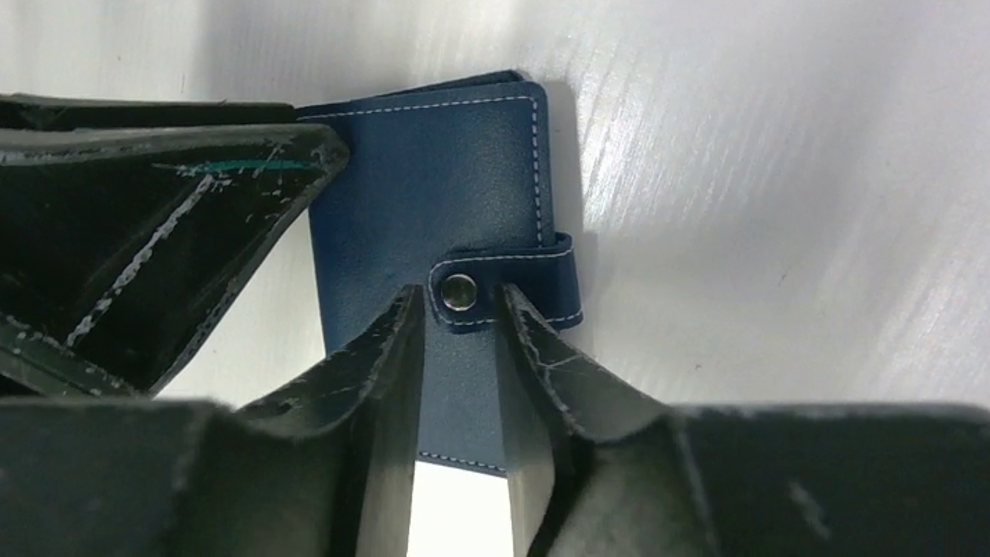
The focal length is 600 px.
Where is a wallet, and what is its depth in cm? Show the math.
Location: (432, 212)
Edges: (419, 89), (473, 469)
Apparent size = √((473 − 419)² + (469 − 89)²) = 384 px
Physical size ≈ 10.8 cm
Distance = focal length × physical size / apparent size = 600 × 10.8 / 384 = 16.9 cm
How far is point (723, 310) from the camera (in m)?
0.140
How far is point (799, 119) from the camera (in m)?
0.126
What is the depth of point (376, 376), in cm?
8.8
